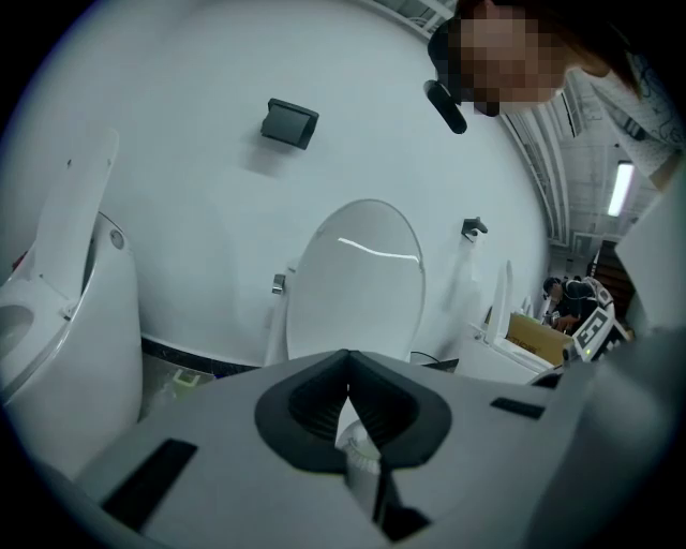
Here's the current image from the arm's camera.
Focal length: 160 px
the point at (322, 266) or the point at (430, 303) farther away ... the point at (430, 303)
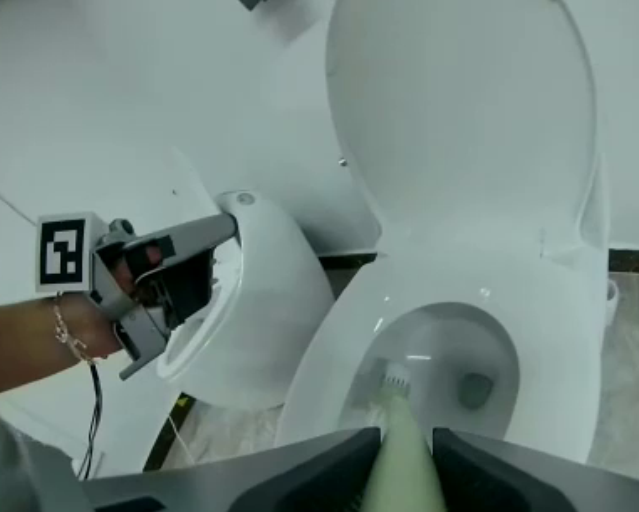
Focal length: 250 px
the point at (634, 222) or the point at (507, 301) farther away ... the point at (634, 222)
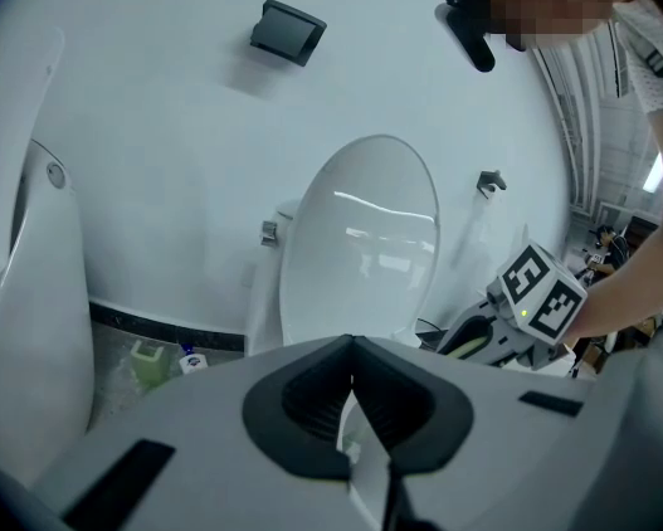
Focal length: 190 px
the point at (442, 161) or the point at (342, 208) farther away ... the point at (442, 161)
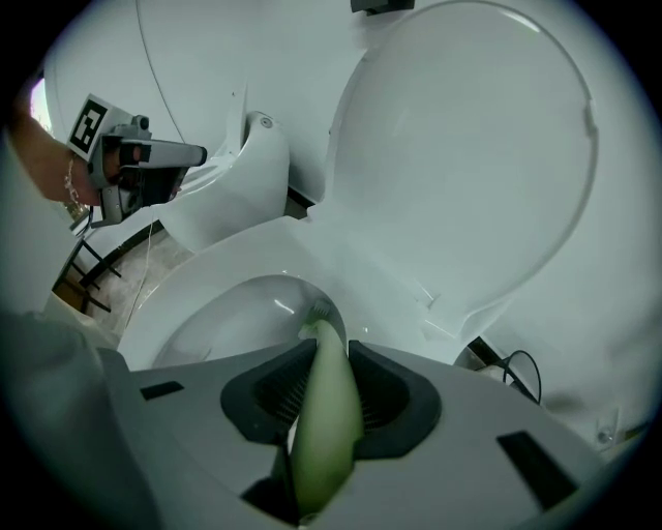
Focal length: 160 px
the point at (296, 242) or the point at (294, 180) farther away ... the point at (294, 180)
